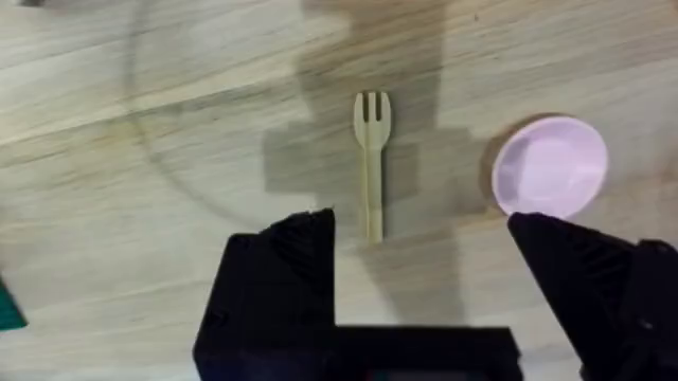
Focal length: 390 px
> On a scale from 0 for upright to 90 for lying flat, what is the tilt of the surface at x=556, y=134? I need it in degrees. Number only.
67
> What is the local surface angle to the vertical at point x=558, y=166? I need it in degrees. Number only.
89
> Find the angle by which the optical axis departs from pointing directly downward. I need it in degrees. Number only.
21
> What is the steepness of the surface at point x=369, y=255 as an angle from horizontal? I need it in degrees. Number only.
0
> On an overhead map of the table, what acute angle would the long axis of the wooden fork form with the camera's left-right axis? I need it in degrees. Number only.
89
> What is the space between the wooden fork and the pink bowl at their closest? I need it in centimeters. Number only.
7.4
